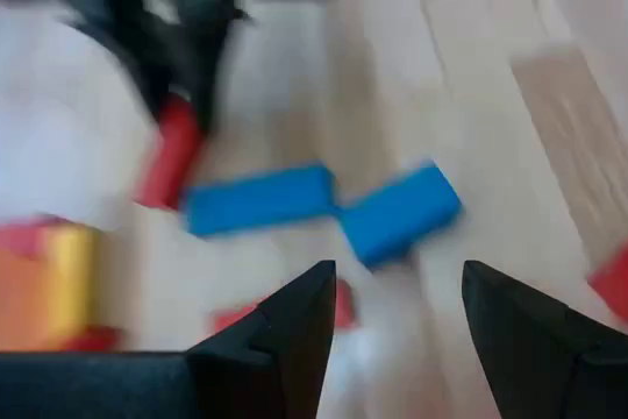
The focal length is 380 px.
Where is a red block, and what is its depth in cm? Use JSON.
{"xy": [169, 174], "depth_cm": 23.0}
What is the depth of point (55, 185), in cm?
27.9
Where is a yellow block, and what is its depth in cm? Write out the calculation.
Location: (70, 238)
Edge pixels: (50, 282), (92, 282)
Span in the image = 92 - 50 = 42 px
True span ≈ 2.5 cm
Depth = focal length * true span / span in the image = 380 * 2.5 / 42 = 22.6 cm
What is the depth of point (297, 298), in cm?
7.9
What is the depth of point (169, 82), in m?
0.23
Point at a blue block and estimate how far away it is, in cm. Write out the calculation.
Location: (414, 205)
Edge pixels: (351, 244), (451, 188)
Span in the image = sqrt((451 - 351)^2 + (244 - 188)^2) = 115 px
True span ≈ 5.9 cm
Depth = focal length * true span / span in the image = 380 * 5.9 / 115 = 19.5 cm
